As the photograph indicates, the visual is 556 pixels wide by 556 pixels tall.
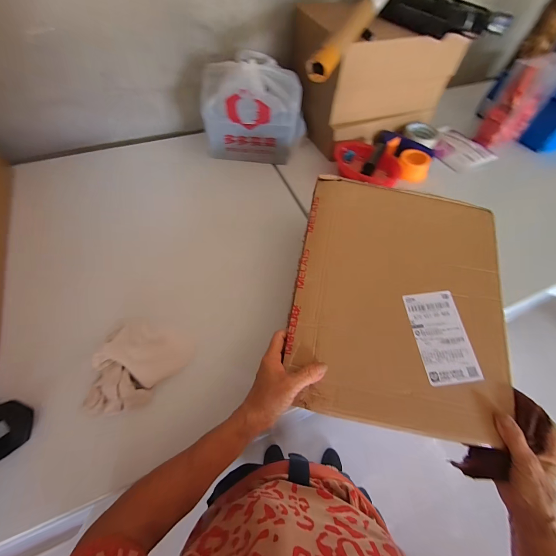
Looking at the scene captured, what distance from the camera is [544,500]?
0.298 m

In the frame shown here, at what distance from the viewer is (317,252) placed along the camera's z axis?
1.380ft

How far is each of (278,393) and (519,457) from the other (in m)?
0.297

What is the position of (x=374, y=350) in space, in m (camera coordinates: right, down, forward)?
(0.138, 0.104, 0.376)

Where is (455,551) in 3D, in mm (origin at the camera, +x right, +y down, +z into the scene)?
(607, 934, 900)

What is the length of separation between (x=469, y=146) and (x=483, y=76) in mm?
580

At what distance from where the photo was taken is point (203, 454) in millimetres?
299

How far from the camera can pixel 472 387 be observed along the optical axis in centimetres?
35.4

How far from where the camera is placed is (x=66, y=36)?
54.4 cm

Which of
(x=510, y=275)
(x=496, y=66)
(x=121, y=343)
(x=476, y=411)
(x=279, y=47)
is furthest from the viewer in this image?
(x=510, y=275)

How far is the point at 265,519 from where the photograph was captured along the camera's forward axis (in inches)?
10.74

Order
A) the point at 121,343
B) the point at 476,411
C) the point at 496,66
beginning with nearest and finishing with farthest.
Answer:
1. the point at 476,411
2. the point at 121,343
3. the point at 496,66

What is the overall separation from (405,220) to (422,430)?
1.014 ft

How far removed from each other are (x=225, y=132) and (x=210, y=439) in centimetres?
61.1

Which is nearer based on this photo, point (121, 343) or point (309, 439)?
point (121, 343)

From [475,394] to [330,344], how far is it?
0.201 meters

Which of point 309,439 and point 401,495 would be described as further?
point 309,439

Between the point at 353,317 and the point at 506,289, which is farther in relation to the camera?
the point at 506,289

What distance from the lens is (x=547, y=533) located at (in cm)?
28.8

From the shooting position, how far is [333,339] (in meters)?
0.375

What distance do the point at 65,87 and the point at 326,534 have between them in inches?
35.59

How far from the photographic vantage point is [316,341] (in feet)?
1.215

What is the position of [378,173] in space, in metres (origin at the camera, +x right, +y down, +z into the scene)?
(0.243, -0.254, 0.641)
